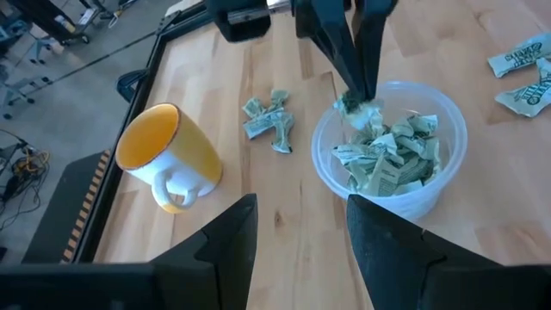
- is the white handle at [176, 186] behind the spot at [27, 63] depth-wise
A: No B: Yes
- A
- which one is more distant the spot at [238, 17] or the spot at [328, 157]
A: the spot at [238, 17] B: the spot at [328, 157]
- B
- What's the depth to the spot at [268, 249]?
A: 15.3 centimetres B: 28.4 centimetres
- B
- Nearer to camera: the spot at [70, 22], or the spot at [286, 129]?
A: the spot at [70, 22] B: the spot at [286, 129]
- B
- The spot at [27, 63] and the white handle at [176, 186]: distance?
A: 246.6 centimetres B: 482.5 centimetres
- B
